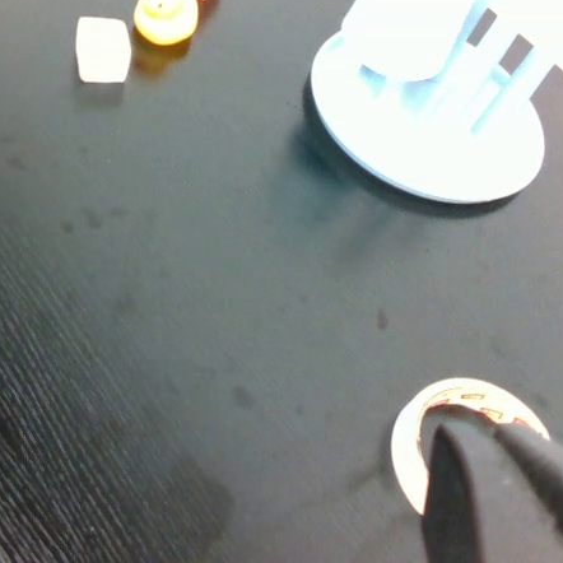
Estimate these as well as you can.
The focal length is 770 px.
[request] Would a 9 cm slot accommodate the white cube at 101,41 widthwise? Reply YES or NO.
[reply] YES
[request] How far from the camera would you say the yellow duck at 166,14 is (centimeters)? Tell me briefly.
[reply] Looks like 59.8 cm.
[request] Find the distance between the tape roll at 480,396 and the camera. [centimeters] Tell me briefly.
[reply] Maybe 46.8 cm.
[request] Not the pixel distance, the real one: how far is the yellow duck at 166,14 from the tape roll at 480,396 (centimeters)? Tell me briefly.
[reply] Straight line: 35.8 cm.
